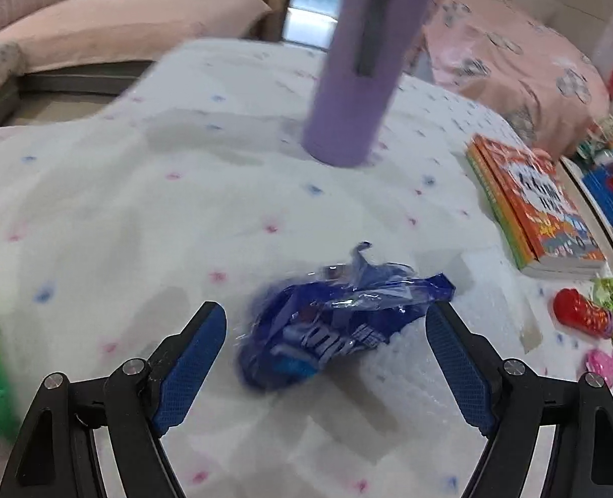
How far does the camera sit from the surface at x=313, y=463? Approx. 11.7 centimetres
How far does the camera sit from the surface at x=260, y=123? Approx. 25.3 centimetres
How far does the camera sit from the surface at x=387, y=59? Approx. 16.4 centimetres
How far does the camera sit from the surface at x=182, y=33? Approx. 79.6 centimetres
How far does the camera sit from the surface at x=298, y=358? Approx. 11.2 centimetres
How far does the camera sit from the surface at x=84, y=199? Approx. 16.4 centimetres
